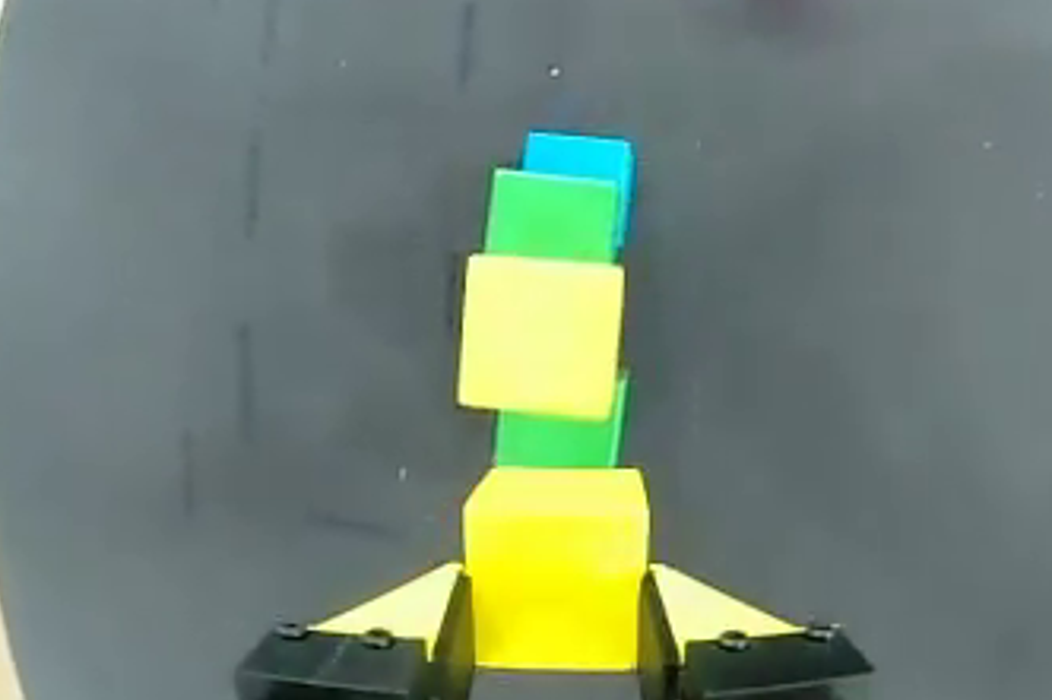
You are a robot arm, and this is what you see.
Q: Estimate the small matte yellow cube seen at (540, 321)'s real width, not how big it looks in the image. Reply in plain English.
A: In reality, the small matte yellow cube seen at (540, 321) is 30 mm wide.
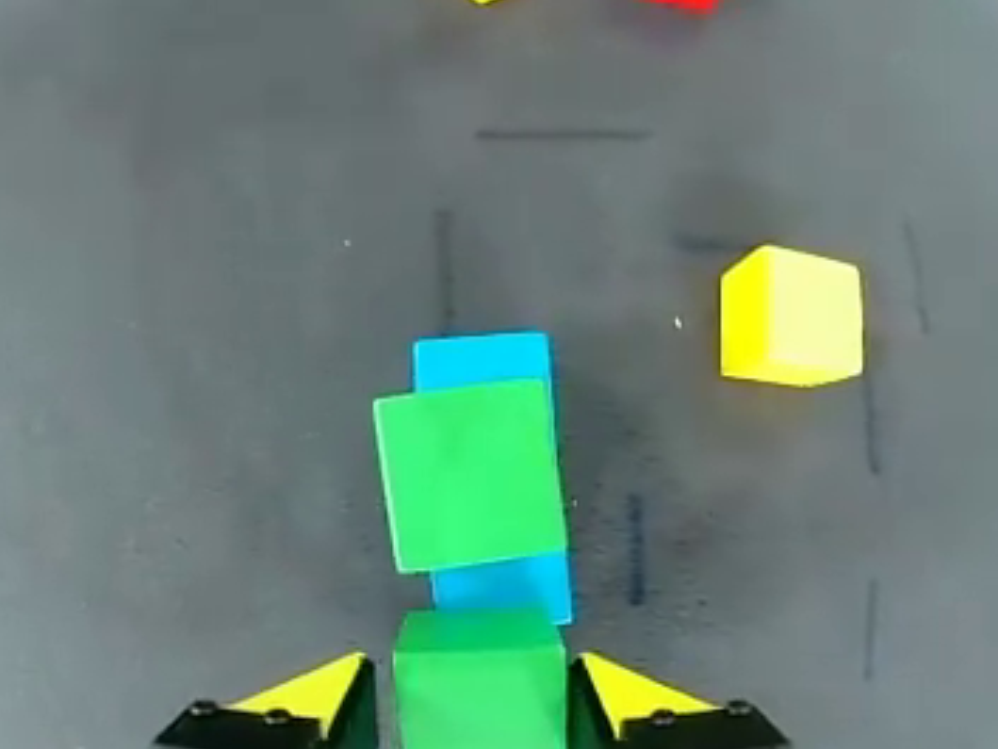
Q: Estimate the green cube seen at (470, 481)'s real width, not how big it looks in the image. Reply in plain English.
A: In reality, the green cube seen at (470, 481) is 28 mm wide.
